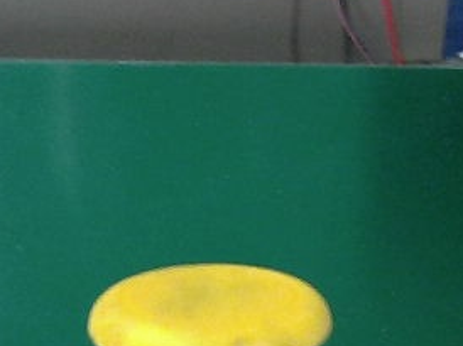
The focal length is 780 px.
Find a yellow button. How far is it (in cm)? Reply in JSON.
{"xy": [206, 328], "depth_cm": 13.4}
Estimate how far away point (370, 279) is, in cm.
27.7
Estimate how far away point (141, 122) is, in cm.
26.4
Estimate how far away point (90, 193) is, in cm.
26.9
